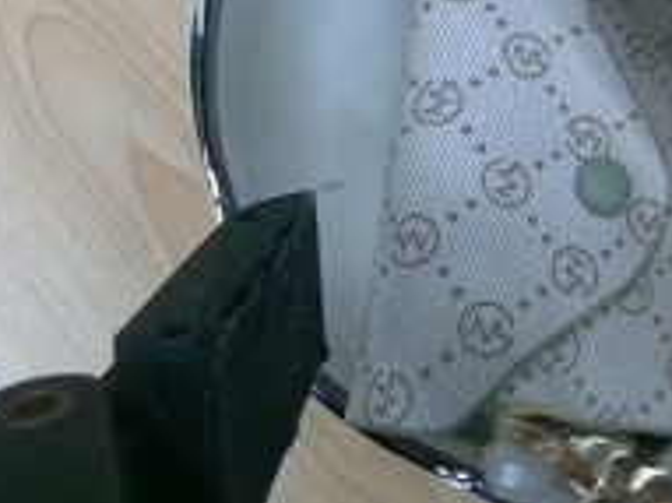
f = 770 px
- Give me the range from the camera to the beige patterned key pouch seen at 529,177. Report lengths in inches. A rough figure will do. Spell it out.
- five inches
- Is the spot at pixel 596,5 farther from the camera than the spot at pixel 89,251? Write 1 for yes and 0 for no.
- 0
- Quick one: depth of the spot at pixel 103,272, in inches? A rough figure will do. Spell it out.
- eight inches
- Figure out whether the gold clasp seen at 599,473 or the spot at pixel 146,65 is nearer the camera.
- the gold clasp seen at 599,473
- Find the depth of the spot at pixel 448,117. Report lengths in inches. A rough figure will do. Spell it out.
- five inches
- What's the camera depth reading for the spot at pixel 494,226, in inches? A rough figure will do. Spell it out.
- five inches
